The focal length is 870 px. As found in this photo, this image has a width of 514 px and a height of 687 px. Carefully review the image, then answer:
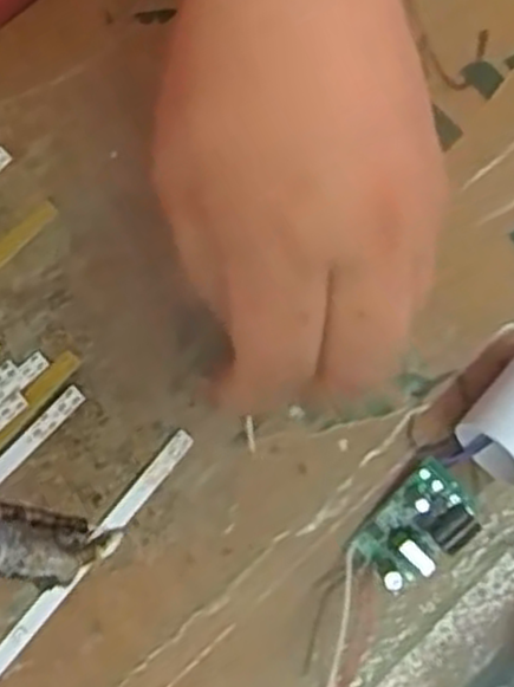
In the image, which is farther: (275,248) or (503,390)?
(503,390)

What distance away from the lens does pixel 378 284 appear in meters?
0.227

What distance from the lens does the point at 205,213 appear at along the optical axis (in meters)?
0.229

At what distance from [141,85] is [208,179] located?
103 millimetres

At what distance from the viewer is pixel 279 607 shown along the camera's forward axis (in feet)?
0.926

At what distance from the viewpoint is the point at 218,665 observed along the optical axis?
10.94 inches

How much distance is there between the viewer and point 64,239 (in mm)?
292

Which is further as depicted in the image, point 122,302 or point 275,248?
point 122,302

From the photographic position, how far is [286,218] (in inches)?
8.29

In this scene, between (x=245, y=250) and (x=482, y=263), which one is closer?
(x=245, y=250)

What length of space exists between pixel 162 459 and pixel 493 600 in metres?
0.108

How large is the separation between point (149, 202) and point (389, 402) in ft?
0.339

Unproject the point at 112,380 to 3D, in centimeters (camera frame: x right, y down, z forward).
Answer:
(-4.8, 1.1, 28.7)

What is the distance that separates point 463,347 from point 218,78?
0.443ft

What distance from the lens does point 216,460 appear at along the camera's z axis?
287mm

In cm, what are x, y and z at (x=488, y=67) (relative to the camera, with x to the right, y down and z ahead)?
(8.3, -10.1, 32.1)

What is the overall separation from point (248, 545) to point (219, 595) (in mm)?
17

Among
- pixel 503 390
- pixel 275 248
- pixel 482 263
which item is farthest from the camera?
pixel 482 263

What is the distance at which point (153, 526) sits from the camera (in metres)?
0.282

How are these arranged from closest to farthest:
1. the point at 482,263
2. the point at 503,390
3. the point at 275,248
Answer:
1. the point at 275,248
2. the point at 503,390
3. the point at 482,263

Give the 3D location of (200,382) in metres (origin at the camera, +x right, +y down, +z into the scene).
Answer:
(-0.019, 0.012, 0.290)

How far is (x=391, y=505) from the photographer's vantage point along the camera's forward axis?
28.8 cm

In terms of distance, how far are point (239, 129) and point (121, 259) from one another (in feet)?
0.315
